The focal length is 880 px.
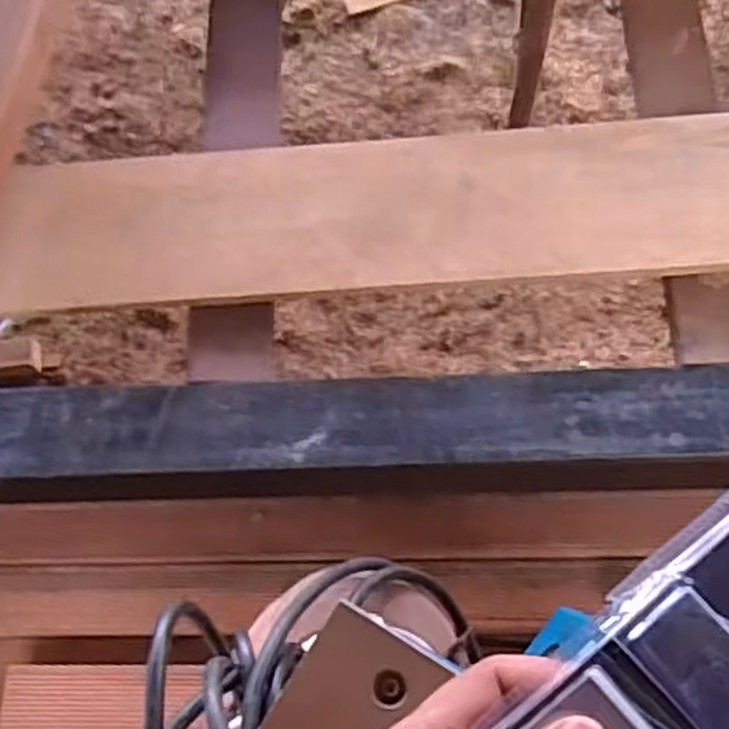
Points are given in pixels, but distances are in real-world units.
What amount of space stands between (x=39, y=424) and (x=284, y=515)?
0.267 metres

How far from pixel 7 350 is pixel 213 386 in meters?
1.237

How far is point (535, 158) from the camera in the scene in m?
1.017

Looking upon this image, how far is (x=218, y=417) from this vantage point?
35.97 inches

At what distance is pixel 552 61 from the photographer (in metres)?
2.409

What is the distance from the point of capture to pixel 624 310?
6.547 ft

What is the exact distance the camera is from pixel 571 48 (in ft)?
8.123

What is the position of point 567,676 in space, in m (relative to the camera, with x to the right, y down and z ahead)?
(0.058, 0.090, 0.241)

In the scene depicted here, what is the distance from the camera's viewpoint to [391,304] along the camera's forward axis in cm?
201.2

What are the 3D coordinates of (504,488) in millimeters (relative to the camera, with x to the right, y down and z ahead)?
(146, 132, 909)

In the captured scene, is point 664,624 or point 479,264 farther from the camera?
point 479,264

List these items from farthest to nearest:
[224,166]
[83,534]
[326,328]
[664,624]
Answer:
[326,328] > [224,166] > [83,534] > [664,624]

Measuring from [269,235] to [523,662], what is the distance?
0.758 meters

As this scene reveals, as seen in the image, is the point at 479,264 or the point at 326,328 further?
the point at 326,328

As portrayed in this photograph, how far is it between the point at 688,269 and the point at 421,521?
379 mm

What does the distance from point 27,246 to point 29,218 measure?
0.124 feet

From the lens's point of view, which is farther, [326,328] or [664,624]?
[326,328]

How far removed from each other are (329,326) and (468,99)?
0.731 meters

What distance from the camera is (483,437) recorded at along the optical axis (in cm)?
86.8

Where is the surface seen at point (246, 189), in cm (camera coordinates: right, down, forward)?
(-12.7, -18.3, 100.8)

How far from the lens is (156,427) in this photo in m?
0.914

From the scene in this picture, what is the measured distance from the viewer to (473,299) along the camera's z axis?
202.7 cm

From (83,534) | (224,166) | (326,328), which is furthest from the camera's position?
(326,328)
